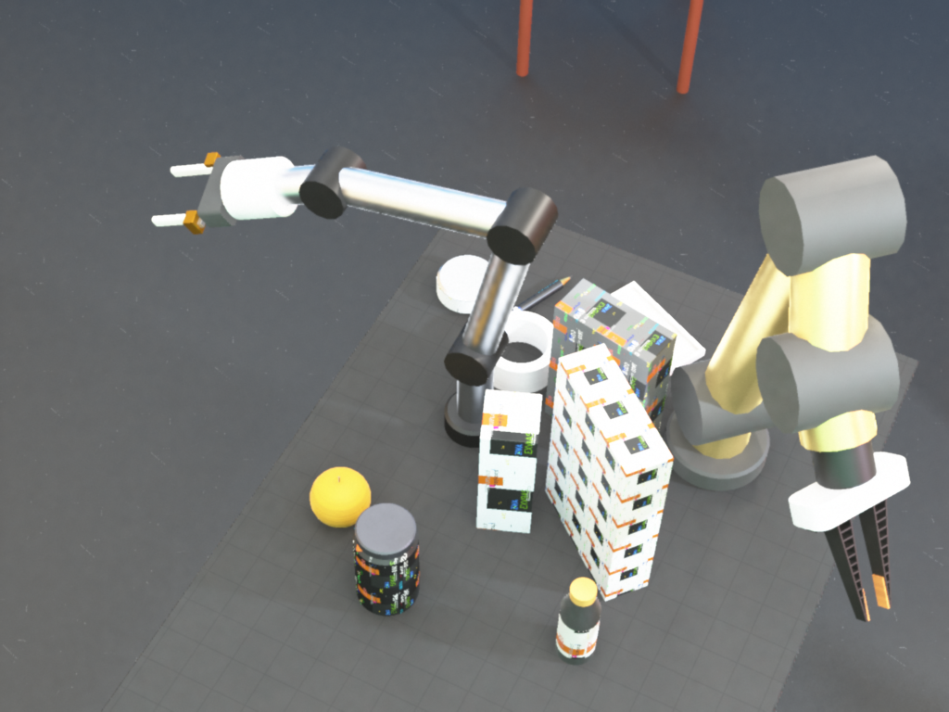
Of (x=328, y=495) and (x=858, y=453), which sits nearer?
(x=858, y=453)

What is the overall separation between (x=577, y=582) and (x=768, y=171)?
2.018 meters

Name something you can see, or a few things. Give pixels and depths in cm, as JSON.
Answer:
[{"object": "bottle", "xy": [578, 623], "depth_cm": 184.4}, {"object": "marker", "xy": [541, 295], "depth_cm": 226.1}]

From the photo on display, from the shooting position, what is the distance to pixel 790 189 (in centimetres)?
157.7

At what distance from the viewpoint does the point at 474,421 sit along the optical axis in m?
2.090

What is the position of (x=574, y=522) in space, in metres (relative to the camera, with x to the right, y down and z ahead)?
(0.123, 0.205, 1.996)

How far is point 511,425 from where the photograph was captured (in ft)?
6.219

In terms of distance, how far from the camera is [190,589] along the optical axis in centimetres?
197.2

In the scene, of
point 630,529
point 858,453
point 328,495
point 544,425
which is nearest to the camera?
point 858,453

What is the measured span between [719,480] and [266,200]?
2.188 ft

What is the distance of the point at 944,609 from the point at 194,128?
1.938 meters

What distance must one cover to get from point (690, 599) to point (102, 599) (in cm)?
134.6

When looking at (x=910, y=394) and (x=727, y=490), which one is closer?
(x=727, y=490)

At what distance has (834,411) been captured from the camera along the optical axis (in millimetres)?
1626

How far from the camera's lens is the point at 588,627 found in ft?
6.071

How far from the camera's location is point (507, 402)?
6.285 feet

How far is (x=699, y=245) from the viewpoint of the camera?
11.513 feet

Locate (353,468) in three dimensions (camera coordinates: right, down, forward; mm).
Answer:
(-156, 145, 2088)
